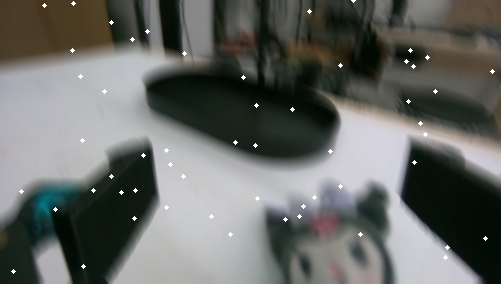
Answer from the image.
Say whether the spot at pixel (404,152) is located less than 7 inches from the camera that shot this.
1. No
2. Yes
1

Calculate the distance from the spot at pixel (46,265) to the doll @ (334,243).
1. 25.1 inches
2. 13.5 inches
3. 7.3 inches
3

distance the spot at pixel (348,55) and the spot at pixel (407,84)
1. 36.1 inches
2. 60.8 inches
1

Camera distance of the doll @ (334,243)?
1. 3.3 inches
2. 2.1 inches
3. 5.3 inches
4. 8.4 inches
3

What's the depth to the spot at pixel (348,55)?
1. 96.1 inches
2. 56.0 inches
1

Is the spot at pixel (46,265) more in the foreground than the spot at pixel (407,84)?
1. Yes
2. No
1

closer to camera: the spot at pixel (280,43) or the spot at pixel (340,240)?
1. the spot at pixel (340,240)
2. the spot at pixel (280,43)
1

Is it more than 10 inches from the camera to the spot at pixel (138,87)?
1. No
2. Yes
2

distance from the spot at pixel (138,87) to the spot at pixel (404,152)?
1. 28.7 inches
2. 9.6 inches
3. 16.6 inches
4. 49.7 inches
3

